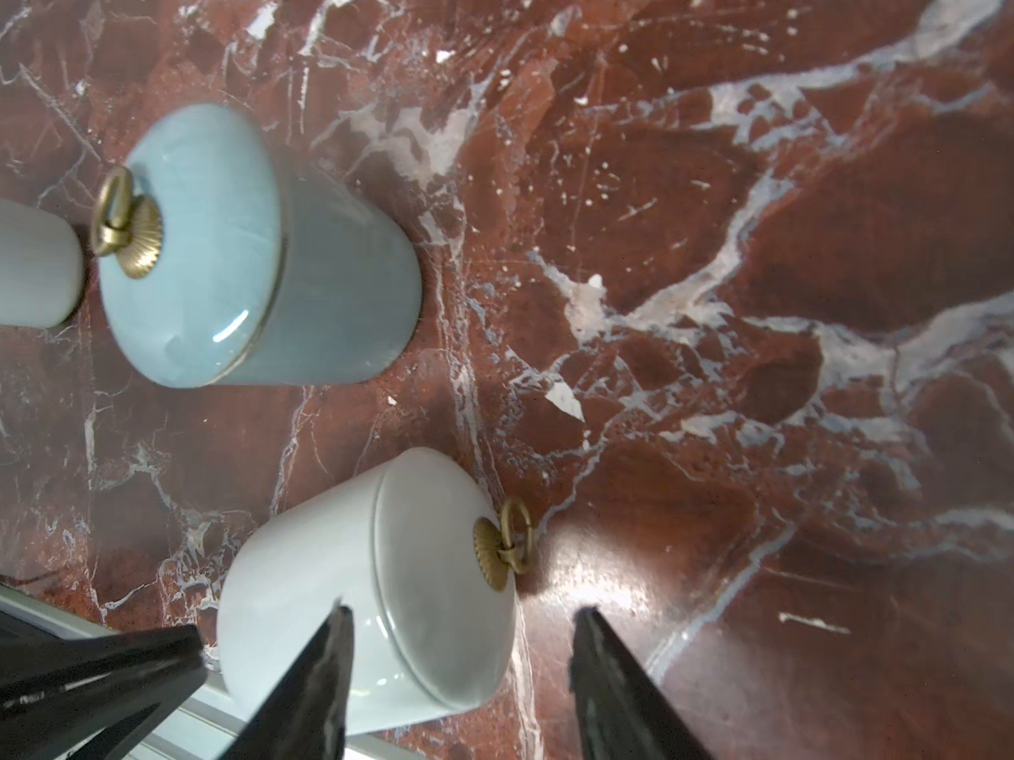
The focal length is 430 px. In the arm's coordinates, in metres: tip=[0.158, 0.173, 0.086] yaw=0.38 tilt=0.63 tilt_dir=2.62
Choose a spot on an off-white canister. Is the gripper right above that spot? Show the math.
Off-white canister: at (374, 547)
Where the gripper would land: (549, 522)
Error right in the image ≈ -0.031 m
Error up in the image ≈ 0.008 m, after correcting for the viewing angle (in raw pixels, the point is below the landing spot)
Image right, in the arm's axes = (cos(yaw), sin(yaw)) = (cos(0.38), sin(0.38)) = (0.929, 0.371)
Image up, in the arm's axes = (-sin(yaw), cos(yaw)) = (-0.371, 0.929)
Move = error right · image right + error up · image up = -0.031 · (0.929, 0.371) + 0.008 · (-0.371, 0.929) = (-0.032, -0.004) m
Goal = tip + move = (0.158, 0.173) + (-0.032, -0.004) = (0.126, 0.169) m
Distance to move = √((-0.032)² + (-0.004)²) = 0.032 m
Lined up (within 0.02 m)? 0.032 ≥ 0.02, so no
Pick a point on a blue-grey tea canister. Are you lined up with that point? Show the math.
Blue-grey tea canister: at (259, 275)
Where the gripper would land: (549, 522)
Error right in the image ≈ -0.058 m
Error up in the image ≈ 0.076 m
Image right, in the arm's axes = (cos(yaw), sin(yaw)) = (cos(0.38), sin(0.38)) = (0.929, 0.371)
Image up, in the arm's axes = (-sin(yaw), cos(yaw)) = (-0.371, 0.929)
Move = error right · image right + error up · image up = -0.058 · (0.929, 0.371) + 0.076 · (-0.371, 0.929) = (-0.082, 0.049) m
Goal = tip + move = (0.158, 0.173) + (-0.082, 0.049) = (0.076, 0.222) m
Distance to move = √((-0.082)² + 0.049²) = 0.096 m
Lined up (within 0.02 m)? 0.096 ≥ 0.02, so no
